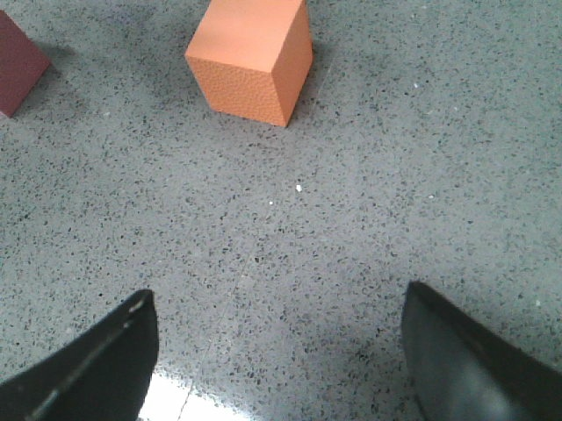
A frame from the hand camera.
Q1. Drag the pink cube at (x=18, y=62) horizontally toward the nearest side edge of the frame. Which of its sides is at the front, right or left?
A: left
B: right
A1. A

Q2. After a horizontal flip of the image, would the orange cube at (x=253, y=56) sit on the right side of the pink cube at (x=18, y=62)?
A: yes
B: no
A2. B

